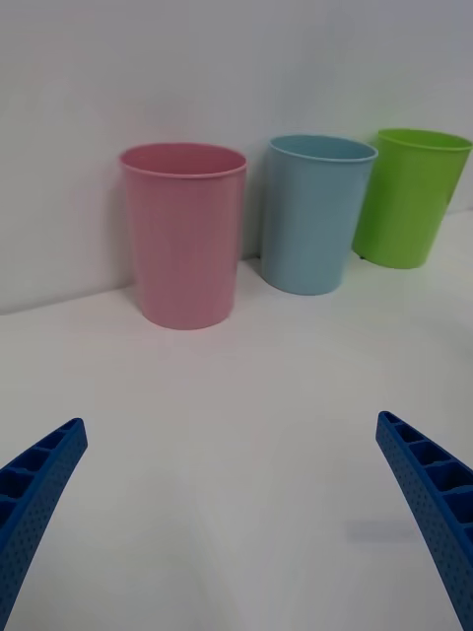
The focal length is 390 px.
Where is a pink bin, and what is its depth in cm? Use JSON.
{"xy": [184, 218], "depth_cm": 45.9}
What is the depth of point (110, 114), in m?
0.507
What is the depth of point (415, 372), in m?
0.500
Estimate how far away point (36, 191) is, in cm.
51.5
